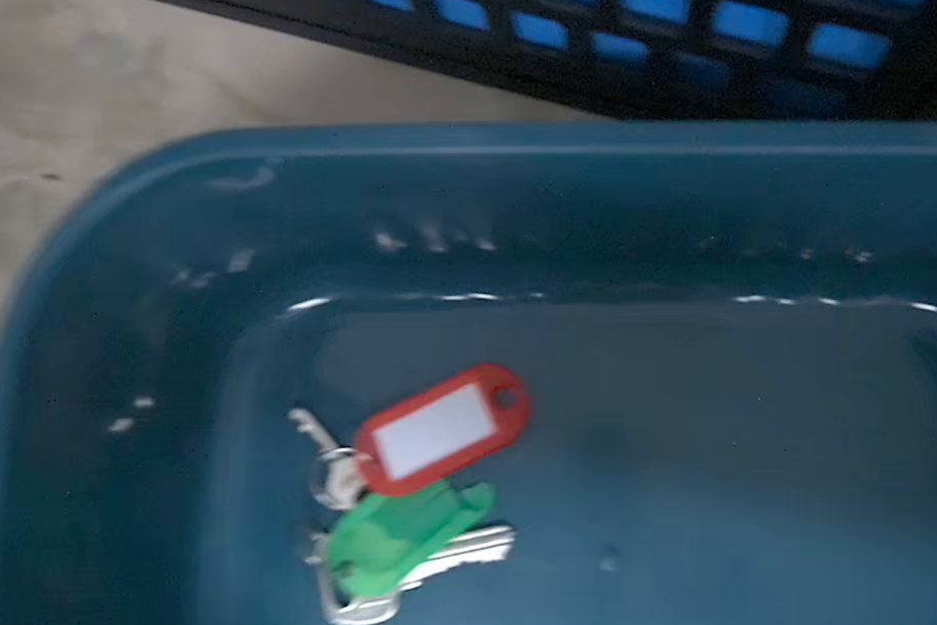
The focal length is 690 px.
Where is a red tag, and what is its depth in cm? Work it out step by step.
Location: (444, 429)
Endpoints: (360, 470), (525, 391)
Size in the image = √((525 - 360)² + (470 - 391)²) = 183 px
Real size ≈ 4.9 cm
Distance = focal length · real size / size in the image = 690 · 4.9 / 183 = 18.5 cm
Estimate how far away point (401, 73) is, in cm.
20.6
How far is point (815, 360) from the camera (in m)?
0.185
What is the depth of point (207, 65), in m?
0.212
